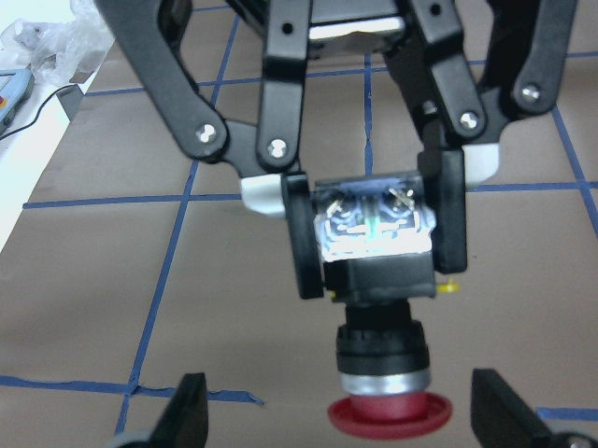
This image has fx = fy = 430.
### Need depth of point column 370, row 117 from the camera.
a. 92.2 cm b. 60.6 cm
b

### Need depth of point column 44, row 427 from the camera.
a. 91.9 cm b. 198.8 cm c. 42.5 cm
c

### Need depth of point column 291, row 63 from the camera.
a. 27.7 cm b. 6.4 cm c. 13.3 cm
c

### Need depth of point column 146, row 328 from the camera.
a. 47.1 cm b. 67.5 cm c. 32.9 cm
a

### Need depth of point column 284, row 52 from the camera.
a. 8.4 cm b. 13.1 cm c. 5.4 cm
b

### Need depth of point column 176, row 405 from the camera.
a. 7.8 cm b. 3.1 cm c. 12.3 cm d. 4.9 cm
c

